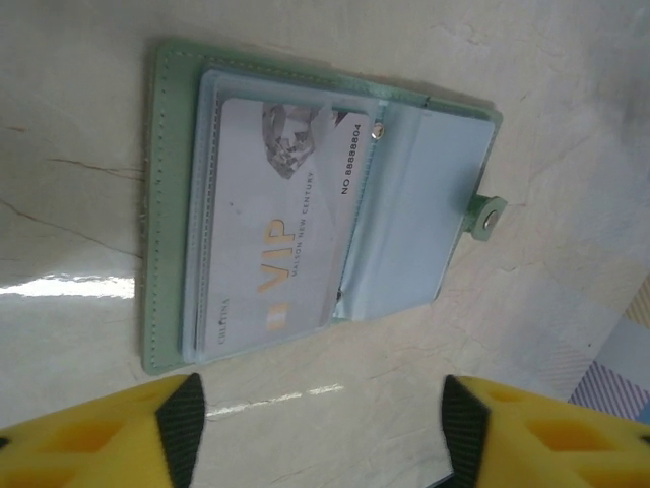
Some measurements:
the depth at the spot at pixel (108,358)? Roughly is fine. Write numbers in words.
Thirteen centimetres.
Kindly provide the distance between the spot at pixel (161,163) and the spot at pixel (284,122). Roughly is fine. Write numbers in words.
Four centimetres.
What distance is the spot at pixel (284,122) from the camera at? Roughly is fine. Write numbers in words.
Twelve centimetres.
